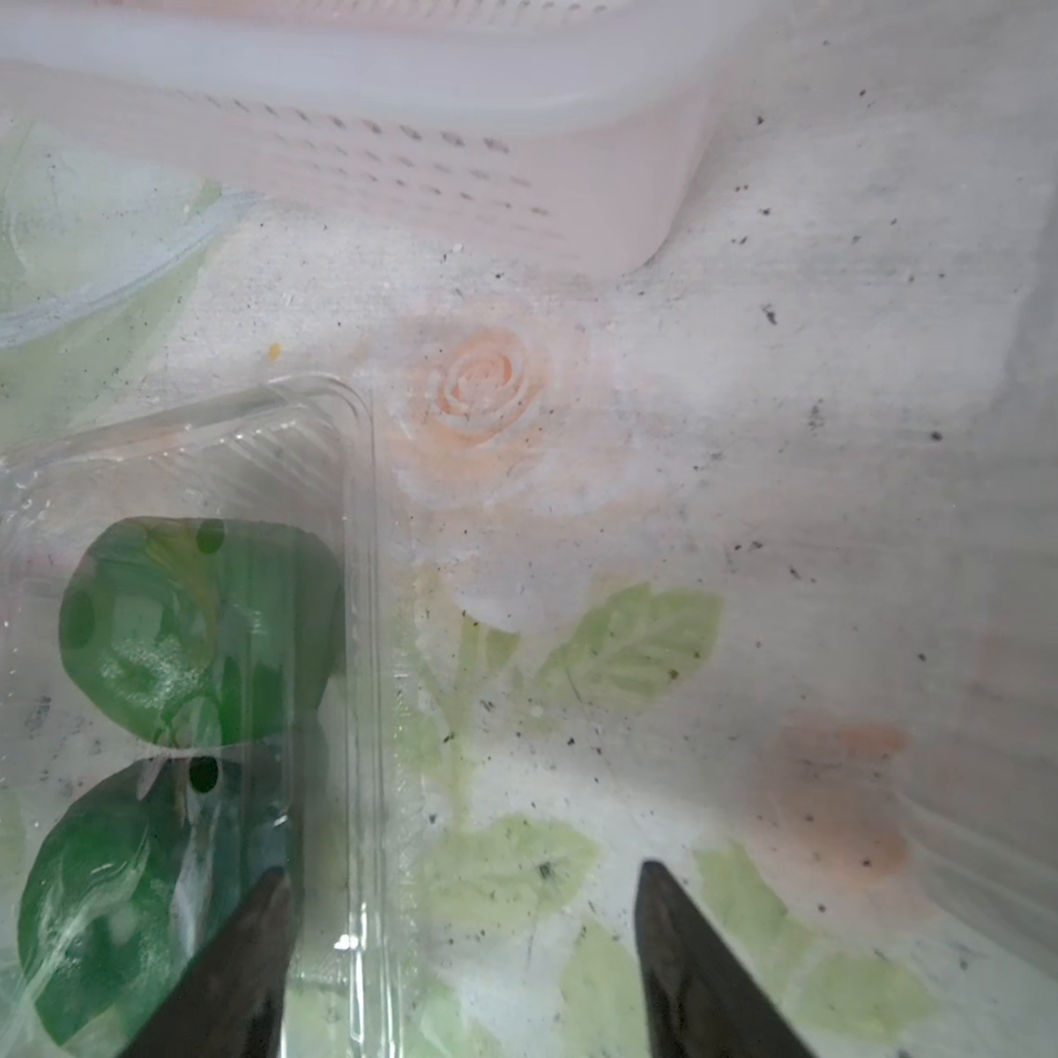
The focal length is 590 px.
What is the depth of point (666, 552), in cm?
16.7
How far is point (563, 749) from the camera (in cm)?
16.8
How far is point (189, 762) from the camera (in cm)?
16.2
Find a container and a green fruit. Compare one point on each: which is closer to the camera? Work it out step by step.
Container: at (265, 453), depth ~ 22.2 cm
Green fruit: at (201, 622), depth ~ 16.8 cm
Comparison: 16.8 < 22.2
Closer: green fruit
